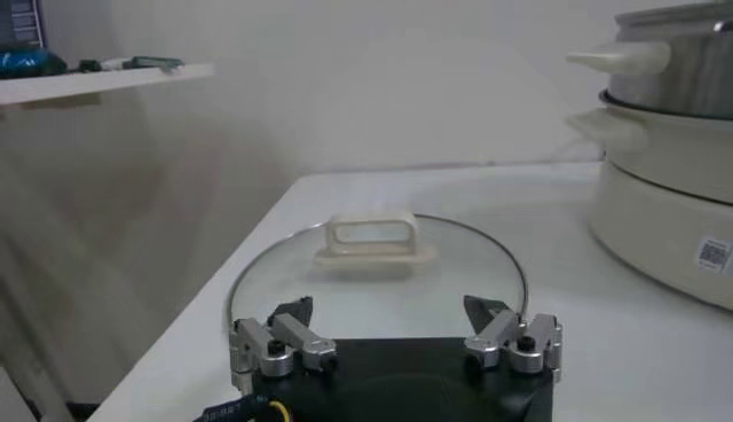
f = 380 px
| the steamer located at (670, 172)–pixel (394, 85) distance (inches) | 17.1 |
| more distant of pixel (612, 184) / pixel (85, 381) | pixel (85, 381) |
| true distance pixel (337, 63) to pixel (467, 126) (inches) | 9.7 |
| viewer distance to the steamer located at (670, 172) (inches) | 11.5 |
